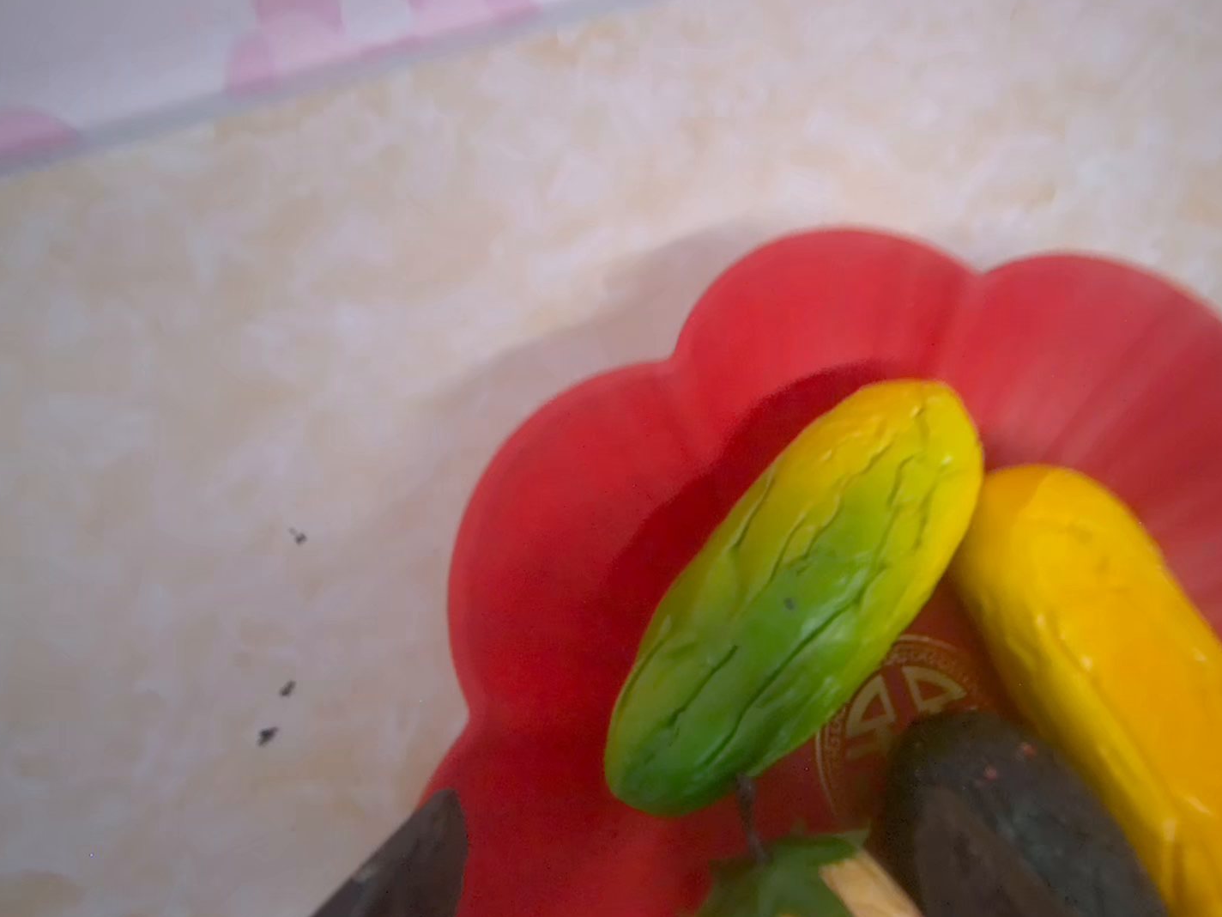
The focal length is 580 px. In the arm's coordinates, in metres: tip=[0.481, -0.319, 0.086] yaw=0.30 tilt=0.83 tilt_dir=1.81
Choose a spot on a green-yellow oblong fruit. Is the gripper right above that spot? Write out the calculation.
Green-yellow oblong fruit: pixel (807, 582)
Where the gripper would land: (675, 804)
Error right in the picture ≈ 0.028 m
Error up in the picture ≈ 0.040 m
Picture right, in the arm's axes = (cos(yaw), sin(yaw)) = (cos(0.30), sin(0.30)) = (0.955, 0.296)
Picture up, in the arm's axes = (-sin(yaw), cos(yaw)) = (-0.296, 0.955)
Move = error right × picture right + error up × picture up = 0.028 × (0.955, 0.296) + 0.040 × (-0.296, 0.955) = (0.015, 0.046) m
Target = tip + move = (0.481, -0.319) + (0.015, 0.046) = (0.496, -0.273) m
Length of the move = √(0.015² + 0.046²) = 0.048 m
Lined up (within 0.02 m)? 0.048 ≥ 0.02, so no
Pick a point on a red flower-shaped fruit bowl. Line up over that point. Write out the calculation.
Red flower-shaped fruit bowl: pixel (1105, 378)
Where the gripper would land: (675, 804)
Error right in the picture ≈ 0.119 m
Error up in the picture ≈ 0.096 m
Picture right, in the arm's axes = (cos(yaw), sin(yaw)) = (cos(0.30), sin(0.30)) = (0.955, 0.296)
Picture up, in the arm's axes = (-sin(yaw), cos(yaw)) = (-0.296, 0.955)
Move = error right × picture right + error up × picture up = 0.119 × (0.955, 0.296) + 0.096 × (-0.296, 0.955) = (0.085, 0.127) m
Target = tip + move = (0.481, -0.319) + (0.085, 0.127) = (0.566, -0.192) m
Length of the move = √(0.085² + 0.127²) = 0.153 m
Already lined up (within 0.02 m)? 0.153 ≥ 0.02, so no
